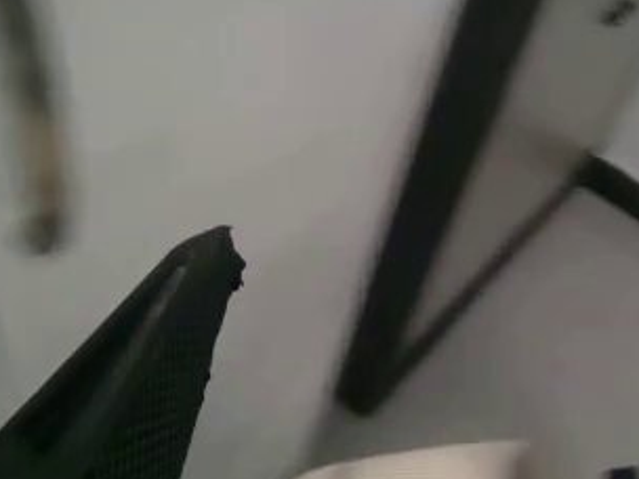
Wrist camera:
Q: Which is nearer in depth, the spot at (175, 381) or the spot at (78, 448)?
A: the spot at (78, 448)
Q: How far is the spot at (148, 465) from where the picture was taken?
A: 9.6 centimeters
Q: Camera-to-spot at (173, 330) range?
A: 10.4 centimeters
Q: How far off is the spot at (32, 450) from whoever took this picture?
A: 8.6 centimeters
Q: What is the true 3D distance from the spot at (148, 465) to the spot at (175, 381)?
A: 1.3 centimeters
